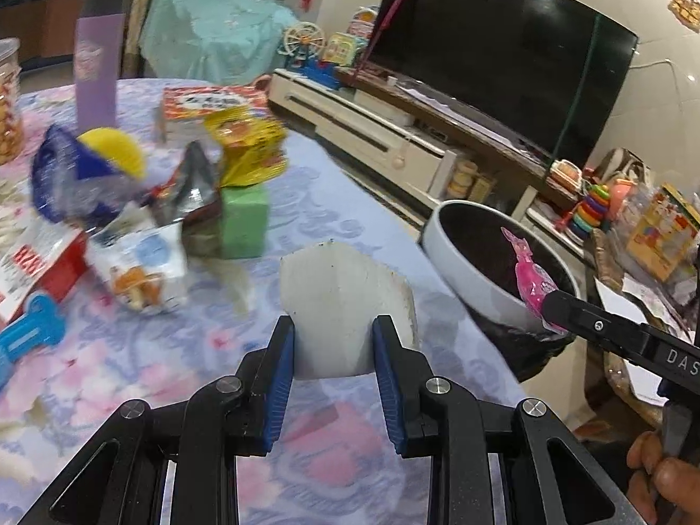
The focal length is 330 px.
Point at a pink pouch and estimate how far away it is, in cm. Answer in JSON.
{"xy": [534, 282], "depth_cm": 16.3}
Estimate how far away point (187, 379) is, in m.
0.160
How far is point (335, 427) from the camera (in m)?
0.164
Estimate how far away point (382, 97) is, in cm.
136.6
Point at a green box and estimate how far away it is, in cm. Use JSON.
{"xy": [243, 206], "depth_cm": 21.9}
